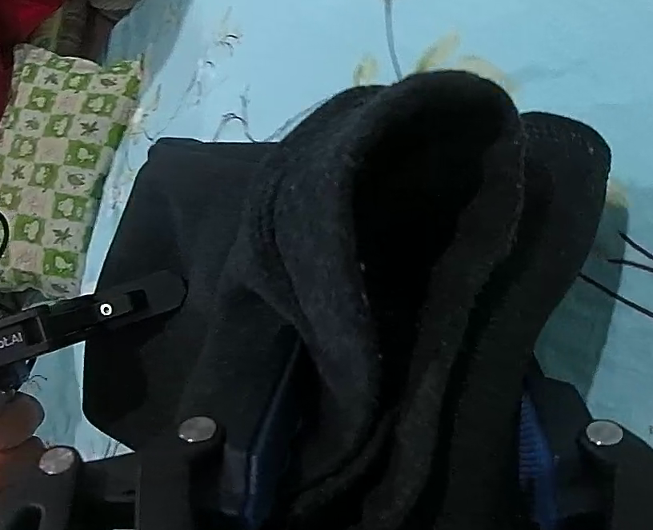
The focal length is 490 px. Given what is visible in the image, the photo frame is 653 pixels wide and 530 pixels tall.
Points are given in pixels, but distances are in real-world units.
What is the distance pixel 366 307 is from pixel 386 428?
0.025m

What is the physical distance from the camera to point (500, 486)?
0.300 ft

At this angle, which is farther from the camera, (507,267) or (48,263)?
(48,263)

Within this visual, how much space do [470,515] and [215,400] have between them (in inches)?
2.26

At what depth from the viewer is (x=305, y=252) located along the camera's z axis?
0.092 meters

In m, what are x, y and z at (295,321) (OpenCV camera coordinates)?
(-0.006, 0.011, 0.099)

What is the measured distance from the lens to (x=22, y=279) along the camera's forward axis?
1.858 feet

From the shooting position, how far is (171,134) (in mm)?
449

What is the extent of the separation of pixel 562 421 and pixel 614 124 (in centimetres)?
9.8

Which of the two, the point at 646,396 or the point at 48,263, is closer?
the point at 646,396

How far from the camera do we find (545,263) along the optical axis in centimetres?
9.8

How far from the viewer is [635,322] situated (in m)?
0.114

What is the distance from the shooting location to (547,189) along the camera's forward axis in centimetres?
10.0

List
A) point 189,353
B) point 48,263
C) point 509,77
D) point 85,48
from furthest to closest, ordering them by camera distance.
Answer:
point 85,48 → point 48,263 → point 189,353 → point 509,77

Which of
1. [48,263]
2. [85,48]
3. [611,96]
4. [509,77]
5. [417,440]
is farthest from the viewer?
[85,48]

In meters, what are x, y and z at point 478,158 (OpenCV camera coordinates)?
(0.029, -0.021, 0.091)

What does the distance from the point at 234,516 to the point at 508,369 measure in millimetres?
60

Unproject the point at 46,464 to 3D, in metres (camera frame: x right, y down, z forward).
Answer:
(-0.051, 0.036, 0.073)

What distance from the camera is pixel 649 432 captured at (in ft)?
0.346

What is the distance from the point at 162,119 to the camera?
1.578ft

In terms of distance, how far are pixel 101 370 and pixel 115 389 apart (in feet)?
0.041

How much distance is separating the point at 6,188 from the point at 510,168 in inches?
26.73
